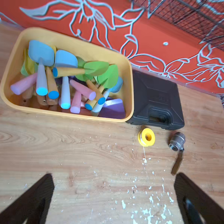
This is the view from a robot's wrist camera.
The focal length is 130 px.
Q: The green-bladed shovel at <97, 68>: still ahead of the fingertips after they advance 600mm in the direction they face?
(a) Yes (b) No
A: b
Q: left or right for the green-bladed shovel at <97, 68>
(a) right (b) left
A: b
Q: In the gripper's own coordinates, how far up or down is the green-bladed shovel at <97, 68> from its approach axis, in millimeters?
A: Up by 2mm.
